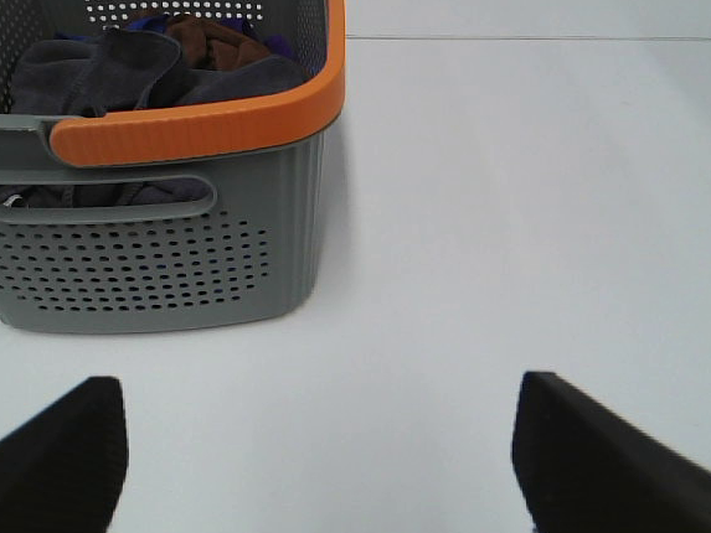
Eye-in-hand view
How far must the fingertips go to be at the dark grey soft towel at <112, 67>? Answer in mm. Reply in plain English.
Answer:
roughly 407mm
